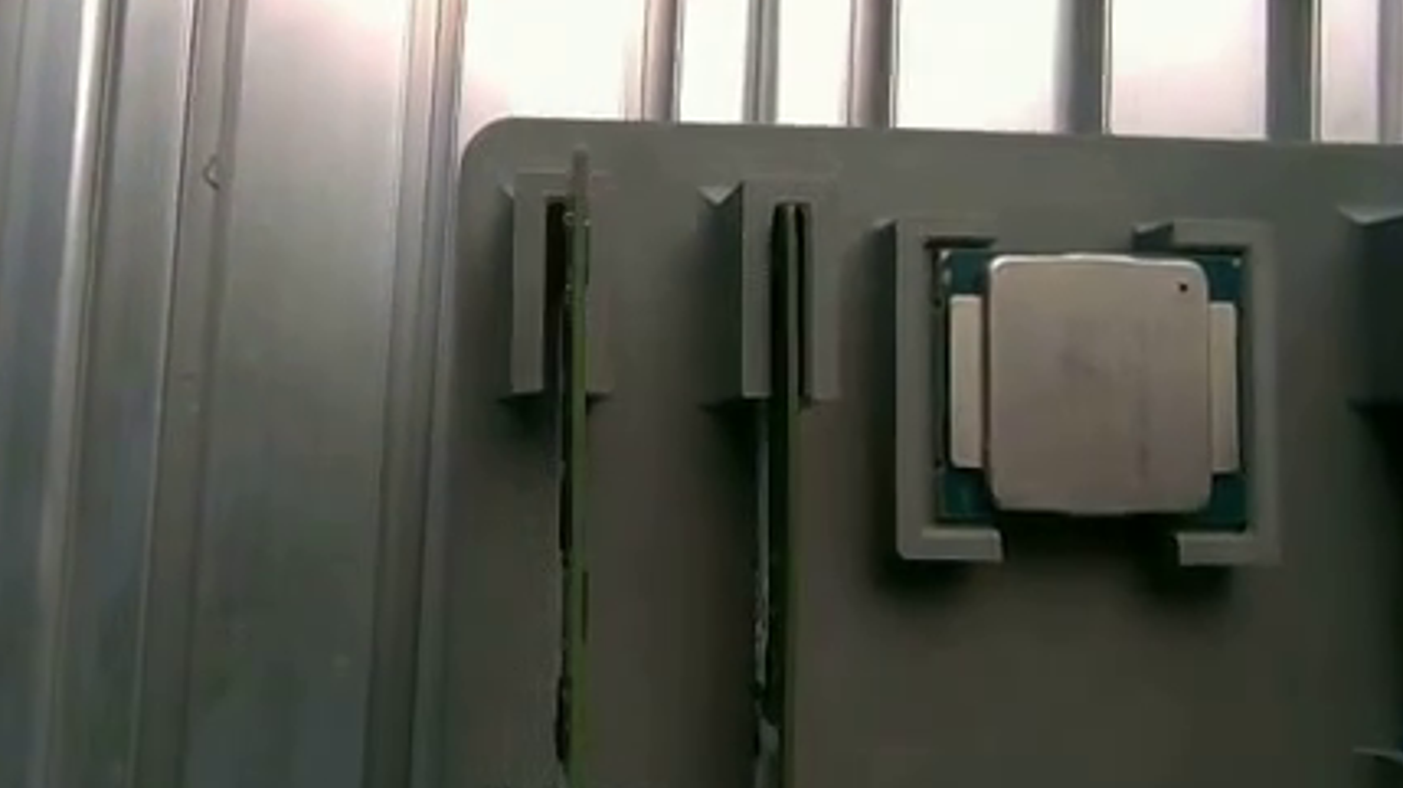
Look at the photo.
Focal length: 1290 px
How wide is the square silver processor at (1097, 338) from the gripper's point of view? 38 millimeters
